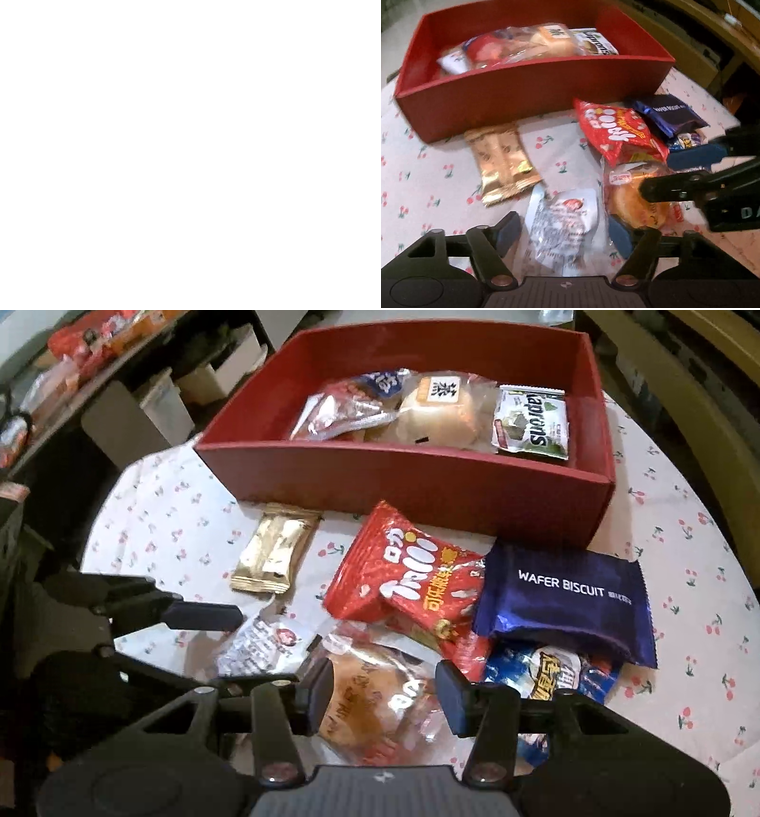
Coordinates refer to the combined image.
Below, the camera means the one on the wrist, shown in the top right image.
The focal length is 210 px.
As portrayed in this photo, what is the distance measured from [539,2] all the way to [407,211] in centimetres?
32.0

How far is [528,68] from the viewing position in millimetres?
158

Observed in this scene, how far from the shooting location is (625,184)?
165 mm

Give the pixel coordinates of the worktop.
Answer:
[410,181]

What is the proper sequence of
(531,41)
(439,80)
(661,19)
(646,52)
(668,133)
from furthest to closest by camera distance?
(661,19) > (646,52) > (531,41) > (668,133) > (439,80)

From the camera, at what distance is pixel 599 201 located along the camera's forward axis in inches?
7.05

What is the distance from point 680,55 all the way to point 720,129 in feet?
0.557

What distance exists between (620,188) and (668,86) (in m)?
0.224

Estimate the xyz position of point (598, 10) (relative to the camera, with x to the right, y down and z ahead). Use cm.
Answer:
(4.9, -25.0, 30.3)

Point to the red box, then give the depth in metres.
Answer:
(521, 91), 0.177 metres

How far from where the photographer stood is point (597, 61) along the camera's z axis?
7.03 inches

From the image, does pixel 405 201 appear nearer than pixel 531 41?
Yes

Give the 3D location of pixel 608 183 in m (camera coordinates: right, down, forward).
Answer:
(0.032, 0.024, 0.172)

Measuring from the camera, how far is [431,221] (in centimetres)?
14.1

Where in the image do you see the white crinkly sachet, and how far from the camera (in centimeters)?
(563, 221), 15.3 centimeters

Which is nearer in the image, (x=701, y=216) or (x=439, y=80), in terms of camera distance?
(x=439, y=80)

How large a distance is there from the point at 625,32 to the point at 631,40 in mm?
17

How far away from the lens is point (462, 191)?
16.1 centimetres

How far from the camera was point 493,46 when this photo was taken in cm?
19.0

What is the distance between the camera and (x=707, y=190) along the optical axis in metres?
0.094
